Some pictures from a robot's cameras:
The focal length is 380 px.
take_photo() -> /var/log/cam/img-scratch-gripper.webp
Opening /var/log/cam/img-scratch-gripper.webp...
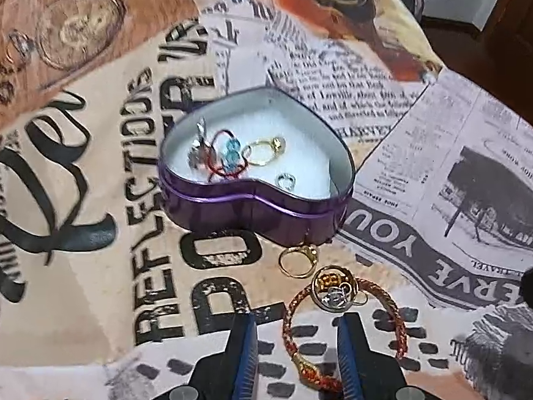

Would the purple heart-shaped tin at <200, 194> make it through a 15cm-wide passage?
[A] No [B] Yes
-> B
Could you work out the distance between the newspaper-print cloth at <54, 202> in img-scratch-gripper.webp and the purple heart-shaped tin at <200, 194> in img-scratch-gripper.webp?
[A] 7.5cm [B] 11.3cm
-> B
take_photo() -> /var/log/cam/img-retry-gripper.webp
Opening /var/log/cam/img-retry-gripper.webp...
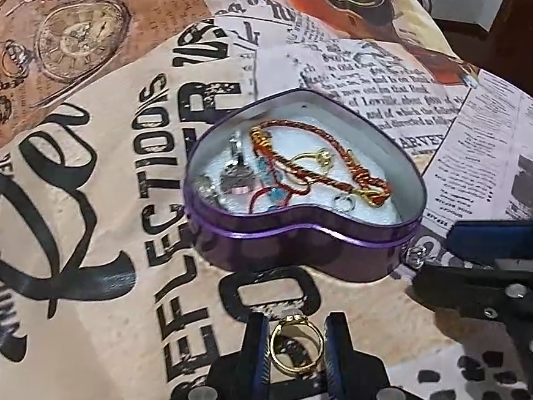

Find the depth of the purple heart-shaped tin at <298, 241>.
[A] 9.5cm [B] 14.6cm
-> B
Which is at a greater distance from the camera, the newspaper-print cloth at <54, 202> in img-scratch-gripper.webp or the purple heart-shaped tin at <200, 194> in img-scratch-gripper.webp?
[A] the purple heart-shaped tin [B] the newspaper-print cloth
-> B
